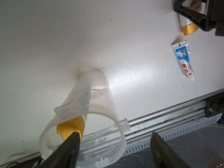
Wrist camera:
Do you think the point at (219, 125) or the point at (13, 32) is closer to the camera?
The point at (13, 32).

how far away is the point at (166, 71) from the camera in this shot
22.5 cm.

So how far away from us is the point at (162, 9) in this picture?
17.5 cm.

